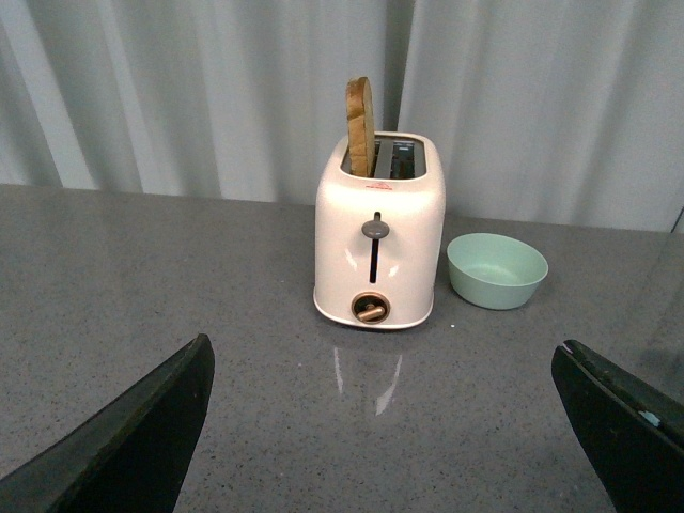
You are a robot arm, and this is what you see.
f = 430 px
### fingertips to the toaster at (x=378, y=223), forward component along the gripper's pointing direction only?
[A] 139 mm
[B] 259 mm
[B]

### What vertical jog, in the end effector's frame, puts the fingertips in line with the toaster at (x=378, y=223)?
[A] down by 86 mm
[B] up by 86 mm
[A]

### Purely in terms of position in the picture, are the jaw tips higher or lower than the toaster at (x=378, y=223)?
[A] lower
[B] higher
[A]

